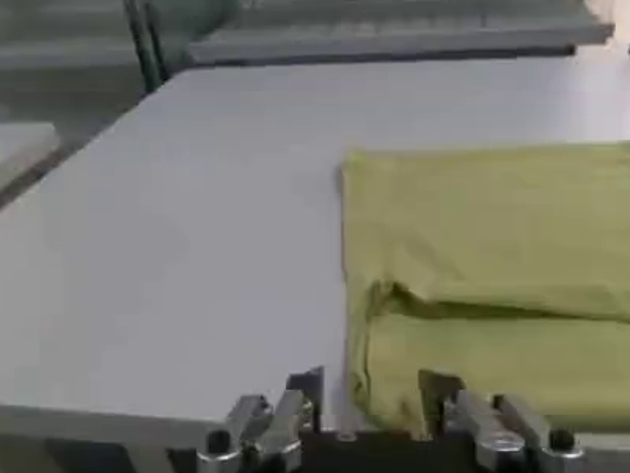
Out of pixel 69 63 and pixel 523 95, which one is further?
pixel 69 63

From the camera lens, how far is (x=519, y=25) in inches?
42.29

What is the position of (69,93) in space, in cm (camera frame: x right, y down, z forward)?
(-74.7, -43.6, 164.1)

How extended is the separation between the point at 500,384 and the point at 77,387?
0.213 meters

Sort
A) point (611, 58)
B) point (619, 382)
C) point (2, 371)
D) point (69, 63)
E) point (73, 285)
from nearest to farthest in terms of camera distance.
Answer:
point (619, 382), point (2, 371), point (73, 285), point (611, 58), point (69, 63)

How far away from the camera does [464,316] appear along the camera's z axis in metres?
0.278

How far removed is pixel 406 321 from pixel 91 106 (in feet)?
5.307

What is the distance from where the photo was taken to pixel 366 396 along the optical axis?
9.32 inches

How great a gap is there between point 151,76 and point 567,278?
1043 millimetres

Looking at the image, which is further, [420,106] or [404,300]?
[420,106]

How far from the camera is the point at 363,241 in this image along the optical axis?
1.143ft

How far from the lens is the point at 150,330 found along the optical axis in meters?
0.302

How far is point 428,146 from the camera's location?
47.7 centimetres

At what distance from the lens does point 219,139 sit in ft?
1.776

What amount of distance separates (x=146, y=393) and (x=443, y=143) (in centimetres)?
34.2

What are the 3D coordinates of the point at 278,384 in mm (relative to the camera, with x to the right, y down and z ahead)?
(-18, 74, 257)

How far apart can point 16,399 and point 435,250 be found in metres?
0.251

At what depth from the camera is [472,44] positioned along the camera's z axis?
1.081 metres

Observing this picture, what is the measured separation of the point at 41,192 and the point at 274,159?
0.209 m

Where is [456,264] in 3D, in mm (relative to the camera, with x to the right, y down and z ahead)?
(88, 18, 319)

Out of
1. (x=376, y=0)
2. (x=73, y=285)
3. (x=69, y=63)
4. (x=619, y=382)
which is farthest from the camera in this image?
(x=376, y=0)

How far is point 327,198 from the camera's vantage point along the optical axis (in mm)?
414
